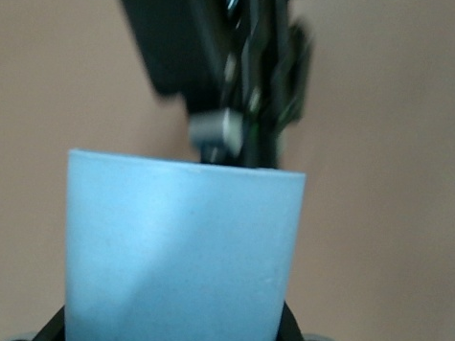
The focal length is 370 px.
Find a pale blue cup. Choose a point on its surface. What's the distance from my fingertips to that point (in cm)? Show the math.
Where the fingertips would meet: at (177, 321), depth ~ 16.4 cm
Pale blue cup: at (179, 256), depth ~ 12.5 cm
Ahead = object depth - fingertip depth = 12.5 - 16.4 = -3.9 cm
Right of the fingertips ~ 0.3 cm
Down from the fingertips ~ -3.7 cm
Distance = sqrt(ahead**2 + right**2 + down**2) = sqrt((-3.9)**2 + 0.3**2 + (-3.7)**2) = 5.4 cm
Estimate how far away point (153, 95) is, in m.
0.519
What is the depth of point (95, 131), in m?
0.519
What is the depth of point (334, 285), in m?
0.507
